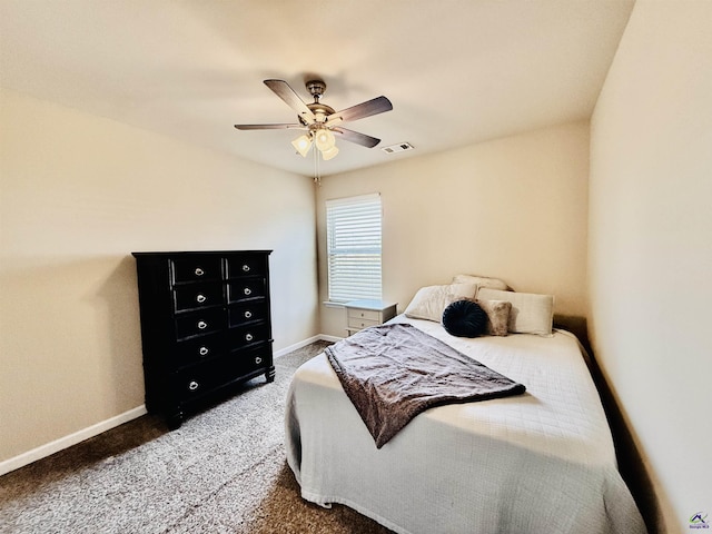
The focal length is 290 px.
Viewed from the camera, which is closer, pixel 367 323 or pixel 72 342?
pixel 72 342

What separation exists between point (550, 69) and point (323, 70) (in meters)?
1.38

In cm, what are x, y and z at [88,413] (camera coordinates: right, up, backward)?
(-202, -111, -220)

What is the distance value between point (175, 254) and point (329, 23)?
1.86m

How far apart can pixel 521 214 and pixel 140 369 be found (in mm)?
3715

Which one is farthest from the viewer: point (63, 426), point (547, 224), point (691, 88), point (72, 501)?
point (547, 224)

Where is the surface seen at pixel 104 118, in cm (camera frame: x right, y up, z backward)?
(-196, 116, -227)

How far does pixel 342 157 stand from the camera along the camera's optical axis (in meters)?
3.32

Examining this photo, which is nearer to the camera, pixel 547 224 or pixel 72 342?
pixel 72 342

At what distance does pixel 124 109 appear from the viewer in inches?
84.7

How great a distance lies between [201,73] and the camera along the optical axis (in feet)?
5.72

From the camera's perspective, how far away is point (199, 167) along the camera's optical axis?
114 inches

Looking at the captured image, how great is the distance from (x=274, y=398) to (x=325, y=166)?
2.69m

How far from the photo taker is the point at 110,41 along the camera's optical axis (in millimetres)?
1467

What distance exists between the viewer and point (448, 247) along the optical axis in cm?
325

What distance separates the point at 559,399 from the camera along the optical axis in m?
1.33

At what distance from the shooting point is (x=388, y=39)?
4.90 feet

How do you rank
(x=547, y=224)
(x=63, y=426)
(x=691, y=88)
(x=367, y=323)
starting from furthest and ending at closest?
(x=367, y=323) → (x=547, y=224) → (x=63, y=426) → (x=691, y=88)

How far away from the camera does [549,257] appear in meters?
2.71

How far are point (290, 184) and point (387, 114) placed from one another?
1905 millimetres

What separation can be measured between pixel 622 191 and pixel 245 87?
2.26 meters

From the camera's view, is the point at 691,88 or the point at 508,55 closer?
the point at 691,88

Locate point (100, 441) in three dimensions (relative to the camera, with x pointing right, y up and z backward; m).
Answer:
(-1.88, -1.28, -2.15)
